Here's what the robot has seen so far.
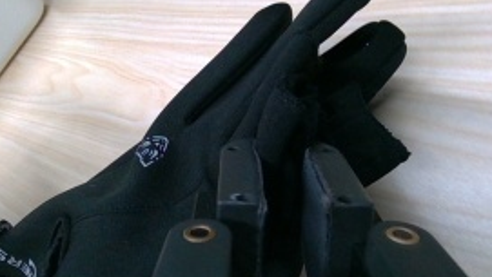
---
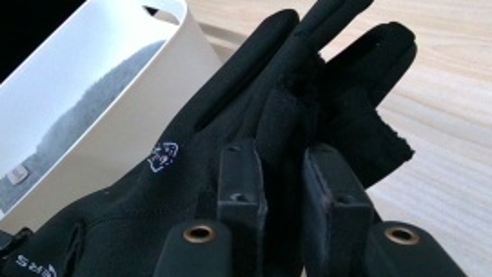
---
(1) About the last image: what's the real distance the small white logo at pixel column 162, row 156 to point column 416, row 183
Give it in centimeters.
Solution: 17.8 cm
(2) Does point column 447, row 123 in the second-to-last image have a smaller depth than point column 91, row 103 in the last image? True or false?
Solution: true
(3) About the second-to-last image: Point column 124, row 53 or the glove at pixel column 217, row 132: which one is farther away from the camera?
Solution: point column 124, row 53
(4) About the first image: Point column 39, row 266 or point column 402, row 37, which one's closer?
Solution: point column 402, row 37
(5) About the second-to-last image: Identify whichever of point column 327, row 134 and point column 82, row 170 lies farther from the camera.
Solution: point column 82, row 170
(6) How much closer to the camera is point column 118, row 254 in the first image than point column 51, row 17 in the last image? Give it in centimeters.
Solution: 87.1 cm
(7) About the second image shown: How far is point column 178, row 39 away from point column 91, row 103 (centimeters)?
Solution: 11.6 cm
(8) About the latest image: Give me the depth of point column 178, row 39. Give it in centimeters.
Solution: 31.4 cm
